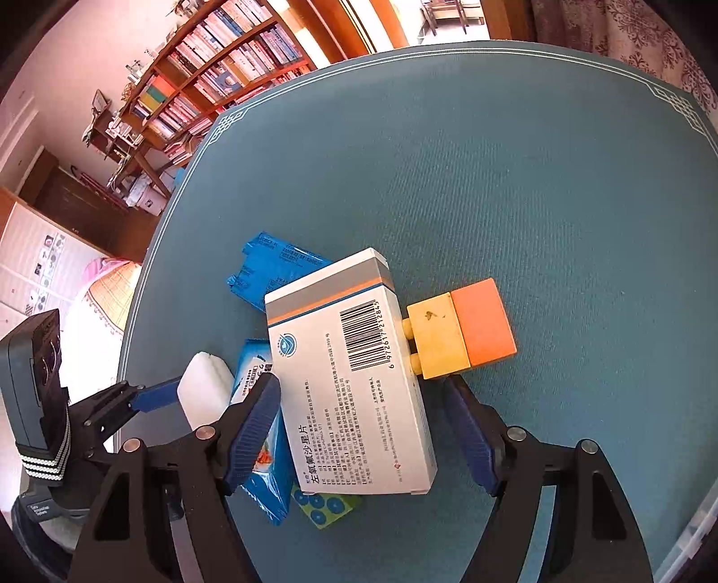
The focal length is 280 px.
Would you say pixel column 372, row 397 sits under 15 cm away from the camera?
a) Yes b) No
Answer:
a) Yes
So how far away from us is pixel column 250, row 133 in this picture?
a) 19.1 cm b) 30.1 cm c) 47.4 cm d) 12.1 cm
Answer:
b) 30.1 cm
Is the distance from the camera to pixel column 163, row 437 smaller than the distance from the camera to pixel column 342, row 459?
a) Yes b) No
Answer:
b) No
Is the camera closer to pixel column 133, row 256 than to pixel column 268, row 368?
a) Yes b) No
Answer:
b) No
Measure pixel column 133, row 256 to pixel column 163, row 437, straight line.
a) 161.9 cm b) 287.5 cm
Answer:
b) 287.5 cm
Where along the depth axis is pixel column 375, row 134, counting from the camera?
a) 19.9 cm b) 9.3 cm
Answer:
a) 19.9 cm
Tell me how far it is between pixel column 342, row 459 and pixel column 268, row 368.
a) 6.9 cm b) 11.2 cm c) 2.6 cm d) 4.2 cm
Answer:
a) 6.9 cm
